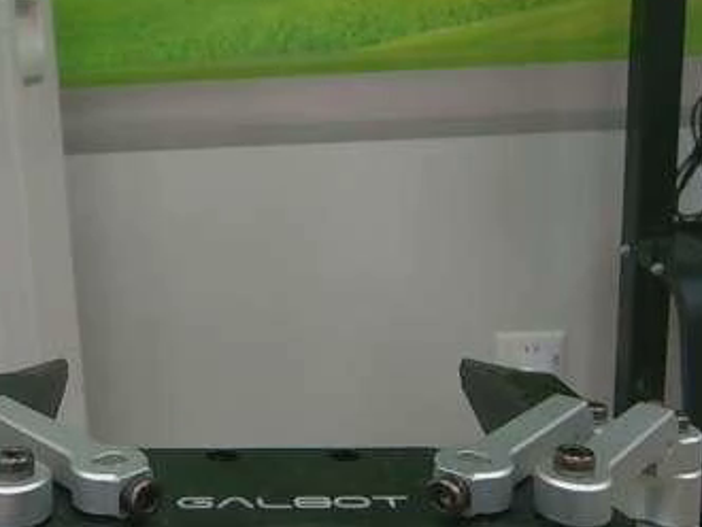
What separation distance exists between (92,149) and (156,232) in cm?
13.4

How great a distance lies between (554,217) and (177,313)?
1.614 feet

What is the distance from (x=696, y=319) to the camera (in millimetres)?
864

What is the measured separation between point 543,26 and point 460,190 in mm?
218

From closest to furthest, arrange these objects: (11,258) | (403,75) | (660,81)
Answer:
1. (11,258)
2. (660,81)
3. (403,75)

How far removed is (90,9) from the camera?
3.178ft

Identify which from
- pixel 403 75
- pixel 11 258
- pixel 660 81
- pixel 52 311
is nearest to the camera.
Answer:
pixel 11 258

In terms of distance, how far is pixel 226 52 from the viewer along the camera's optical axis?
997 millimetres

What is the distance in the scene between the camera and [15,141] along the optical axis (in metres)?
0.623

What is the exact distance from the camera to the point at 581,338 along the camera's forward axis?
1141 mm

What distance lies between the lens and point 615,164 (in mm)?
1077

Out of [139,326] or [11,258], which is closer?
[11,258]

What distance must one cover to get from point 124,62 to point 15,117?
0.393 metres

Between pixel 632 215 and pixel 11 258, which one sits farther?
pixel 632 215

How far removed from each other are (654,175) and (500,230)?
0.211 m

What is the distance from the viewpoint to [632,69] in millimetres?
926

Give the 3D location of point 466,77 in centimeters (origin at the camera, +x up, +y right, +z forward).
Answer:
(22.5, 13.8, 103.0)

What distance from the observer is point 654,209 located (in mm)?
943

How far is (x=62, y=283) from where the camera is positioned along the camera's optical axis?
769 mm

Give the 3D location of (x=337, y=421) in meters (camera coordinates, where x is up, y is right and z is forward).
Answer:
(-0.210, -0.022, 1.153)

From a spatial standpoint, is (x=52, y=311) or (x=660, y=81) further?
(x=660, y=81)

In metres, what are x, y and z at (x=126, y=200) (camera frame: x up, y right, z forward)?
(0.079, -0.286, 1.044)

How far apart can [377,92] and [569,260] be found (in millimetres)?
322
